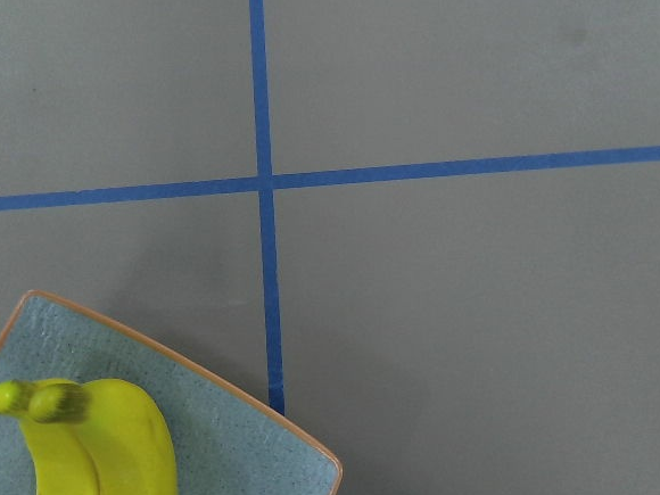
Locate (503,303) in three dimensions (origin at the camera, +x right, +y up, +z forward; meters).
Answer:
(0.115, -0.037, 0.352)

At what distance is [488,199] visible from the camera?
361 mm

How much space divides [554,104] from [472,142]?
0.204 feet

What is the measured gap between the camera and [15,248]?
1.206 feet

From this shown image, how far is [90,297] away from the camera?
36.1 centimetres

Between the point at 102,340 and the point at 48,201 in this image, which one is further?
the point at 48,201

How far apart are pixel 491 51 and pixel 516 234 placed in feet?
0.43

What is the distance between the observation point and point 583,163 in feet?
1.19

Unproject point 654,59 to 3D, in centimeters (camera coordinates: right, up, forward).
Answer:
(22.4, 12.9, 36.8)

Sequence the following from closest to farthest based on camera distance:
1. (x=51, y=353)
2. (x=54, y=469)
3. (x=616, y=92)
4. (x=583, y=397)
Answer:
(x=54, y=469) < (x=51, y=353) < (x=583, y=397) < (x=616, y=92)

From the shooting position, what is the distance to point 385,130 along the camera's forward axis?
36.9 centimetres

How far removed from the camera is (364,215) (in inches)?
14.26

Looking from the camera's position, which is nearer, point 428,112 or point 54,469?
point 54,469

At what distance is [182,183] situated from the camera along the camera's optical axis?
14.54 inches

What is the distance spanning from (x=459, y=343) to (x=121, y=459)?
0.703 ft

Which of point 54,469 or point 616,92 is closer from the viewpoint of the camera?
point 54,469

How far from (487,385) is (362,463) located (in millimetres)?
96

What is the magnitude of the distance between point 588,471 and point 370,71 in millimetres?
302

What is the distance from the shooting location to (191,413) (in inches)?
11.83

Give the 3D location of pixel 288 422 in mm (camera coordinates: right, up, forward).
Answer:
(-23, -96, 288)

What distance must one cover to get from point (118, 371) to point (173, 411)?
4.0 centimetres

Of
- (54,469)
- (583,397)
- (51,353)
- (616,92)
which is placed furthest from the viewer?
(616,92)

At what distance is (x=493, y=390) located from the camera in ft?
1.13
